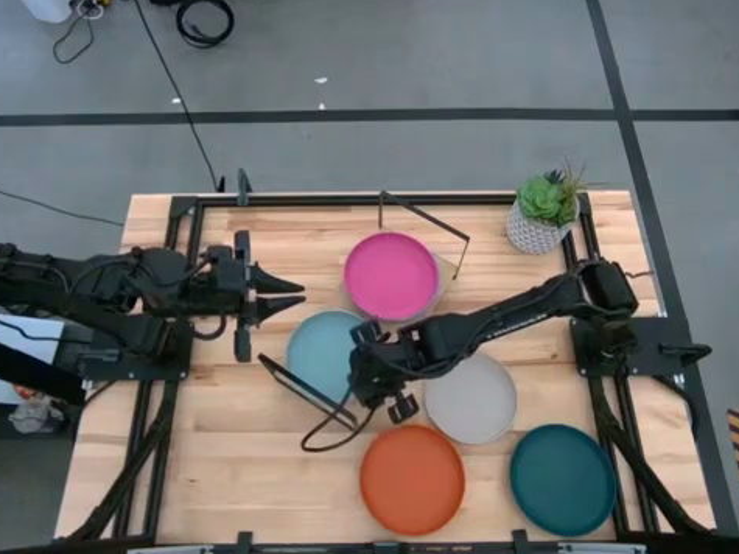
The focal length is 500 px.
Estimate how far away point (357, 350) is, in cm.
75.5
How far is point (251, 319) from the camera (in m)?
0.668
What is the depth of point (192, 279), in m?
0.665
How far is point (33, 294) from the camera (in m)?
0.776
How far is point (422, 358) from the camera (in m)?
0.773
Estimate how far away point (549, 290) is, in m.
0.676
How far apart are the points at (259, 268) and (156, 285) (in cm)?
14.7
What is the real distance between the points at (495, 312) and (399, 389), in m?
0.255
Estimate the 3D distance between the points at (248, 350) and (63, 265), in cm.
28.2
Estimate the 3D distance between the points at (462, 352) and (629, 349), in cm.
39.8
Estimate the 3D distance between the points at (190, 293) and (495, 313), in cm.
41.7
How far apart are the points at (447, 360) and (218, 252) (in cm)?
35.0
